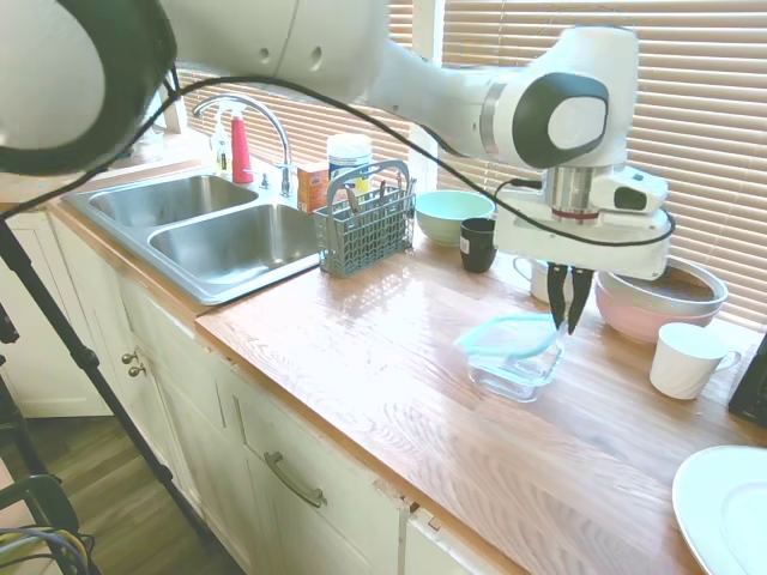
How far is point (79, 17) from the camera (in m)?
0.21
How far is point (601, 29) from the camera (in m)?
0.43
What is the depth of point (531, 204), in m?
0.56
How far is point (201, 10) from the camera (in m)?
0.27
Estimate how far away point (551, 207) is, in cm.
54.8
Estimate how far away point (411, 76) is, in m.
0.47
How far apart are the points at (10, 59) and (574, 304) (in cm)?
56.3
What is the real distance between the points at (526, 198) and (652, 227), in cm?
13.9
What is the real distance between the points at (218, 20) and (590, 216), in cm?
41.0
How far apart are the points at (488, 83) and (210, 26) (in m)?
0.27
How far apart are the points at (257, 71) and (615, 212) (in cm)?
38.2
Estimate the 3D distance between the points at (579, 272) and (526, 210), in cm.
9.7
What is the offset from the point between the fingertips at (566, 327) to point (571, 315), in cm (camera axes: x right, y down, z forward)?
-0.3, -1.7, -2.3
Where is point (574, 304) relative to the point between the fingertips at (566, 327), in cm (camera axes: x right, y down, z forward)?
-0.2, -3.1, -3.2
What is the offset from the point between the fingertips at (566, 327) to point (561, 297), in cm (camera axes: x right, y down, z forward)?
-1.6, -4.0, -2.5
